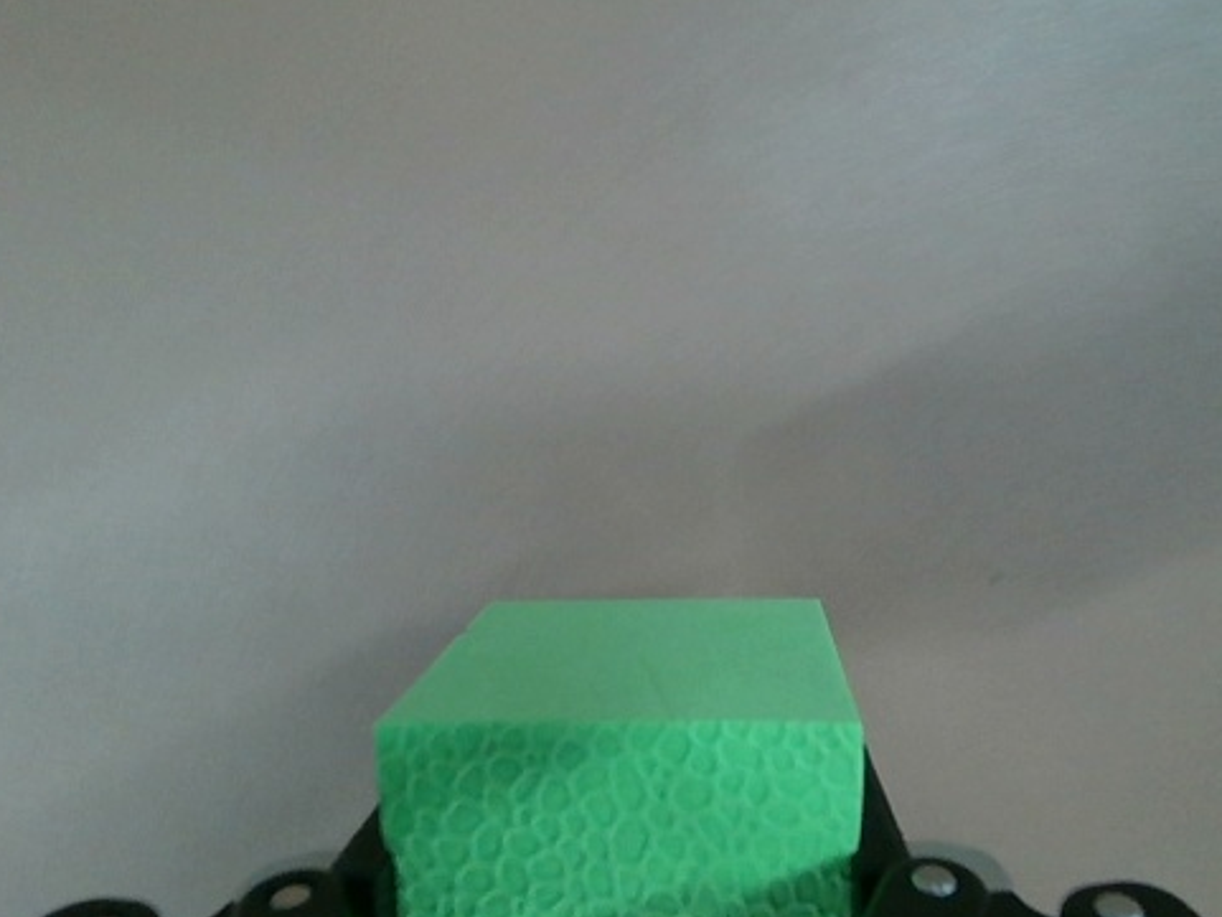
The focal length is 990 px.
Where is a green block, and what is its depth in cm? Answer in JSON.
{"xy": [623, 781], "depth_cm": 11.9}
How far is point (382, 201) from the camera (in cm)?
25.7
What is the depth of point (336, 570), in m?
0.271
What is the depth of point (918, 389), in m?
0.262
